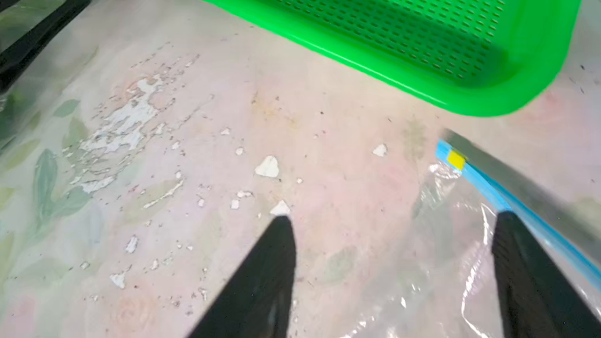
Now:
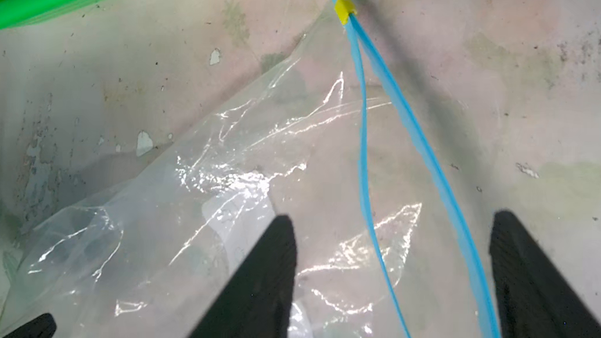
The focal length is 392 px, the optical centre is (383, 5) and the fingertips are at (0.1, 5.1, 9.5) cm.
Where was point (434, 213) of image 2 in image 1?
out of view
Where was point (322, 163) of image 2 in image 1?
[435, 315]
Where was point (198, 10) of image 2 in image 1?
[385, 103]
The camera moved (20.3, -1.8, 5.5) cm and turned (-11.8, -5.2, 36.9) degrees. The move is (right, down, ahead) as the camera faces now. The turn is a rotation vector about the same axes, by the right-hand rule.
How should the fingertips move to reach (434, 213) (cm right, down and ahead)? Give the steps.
Same point in image 1: out of view, so can't triangulate
Depth by eye ≈ 22.4 cm
Right of the camera ≈ 2.9 cm
Down from the camera ≈ 11.1 cm
From the fingertips = (right, down, depth) - fingertips = (2.9, 11.1, 22.4) - (0.1, 5.1, 9.5) = (2.8, 6.0, 12.9) cm
If I closed now, would that point be between the fingertips? no
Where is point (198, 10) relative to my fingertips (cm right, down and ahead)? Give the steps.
Same point in image 1: (385, 103)
Lens distortion: small
Corrected for the turn = (385, 103) rotated by (11.8, 5.2, -36.9) degrees = (451, -5)
Shift in x = 451 - 198 = 253 px
Pixels from centre = 451 - 383 = 68 px
Depth = (focal length * move right - pixels from centre * move ahead) / shift = (392 * 20.3 - 68 * 5.5) / 253 = (7957.6 - 374) / 253 = 7583.6 / 253 = 30.0 cm
Right of the camera = (x - centre x) * depth / focal length = (198 - 383) * 30.0 / 392 = -14.2 cm
Down from the camera = (y - centre y) * depth / focal length = (10 - 5) * 30.0 / 392 = 0.4 cm
From the fingertips = (right, down, depth) - fingertips = (-14.2, 0.4, 30.0) - (0.1, 5.1, 9.5) = (-14.3, -4.7, 20.5) cm
If I closed now, would that point be between the fingertips? no
